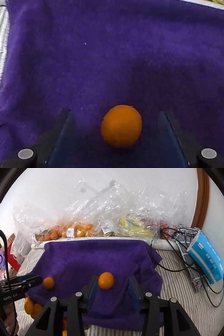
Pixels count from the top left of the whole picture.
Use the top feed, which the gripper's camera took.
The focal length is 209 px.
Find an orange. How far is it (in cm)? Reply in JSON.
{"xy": [121, 126], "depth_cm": 14.9}
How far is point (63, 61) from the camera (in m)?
0.197
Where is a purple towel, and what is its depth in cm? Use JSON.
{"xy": [120, 46], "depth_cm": 22.7}
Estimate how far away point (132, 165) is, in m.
0.155
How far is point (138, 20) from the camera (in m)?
0.247
